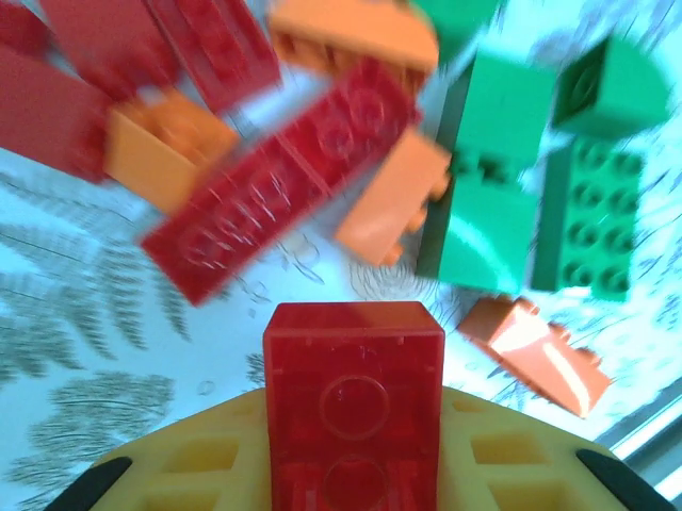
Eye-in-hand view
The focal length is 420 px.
[INFO] the red brick at (353, 396) camera depth: 6.6 cm
[INFO] range to the surface at (665, 135): 19.1 cm
[INFO] the surface at (249, 72) depth: 15.7 cm
[INFO] estimated depth of the surface at (146, 216): 17.1 cm
[INFO] the surface at (341, 111) depth: 15.7 cm
[INFO] more distant of the surface at (633, 305) / the surface at (345, 336): The surface at (633, 305)
[INFO] depth reading for the surface at (523, 335): 15.1 cm
